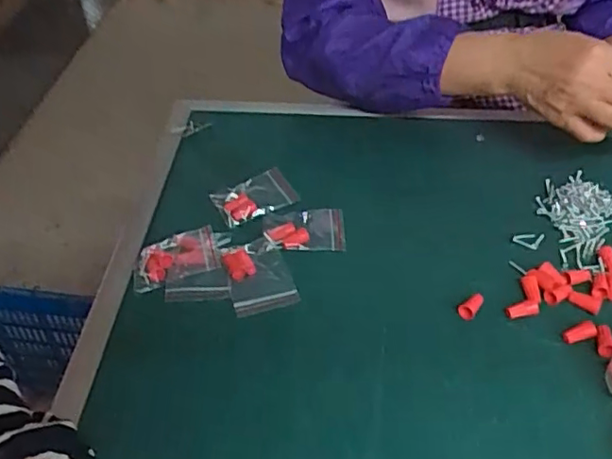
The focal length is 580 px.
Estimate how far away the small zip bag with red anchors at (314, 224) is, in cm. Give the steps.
Edges: (262, 228), (344, 228)
Physical size ≈ 7.0 cm
Size in pixels = 344 - 262 = 82 px
Depth = focal length · physical size / size in pixels = 580 · 7.0 / 82 = 49.5 cm
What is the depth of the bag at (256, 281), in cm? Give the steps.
Edges: (249, 242), (270, 310)
Physical size ≈ 5.7 cm
Size in pixels = √((270 - 249)² + (310 - 242)²) = 71 px
Depth = focal length · physical size / size in pixels = 580 · 5.7 / 71 = 46.6 cm
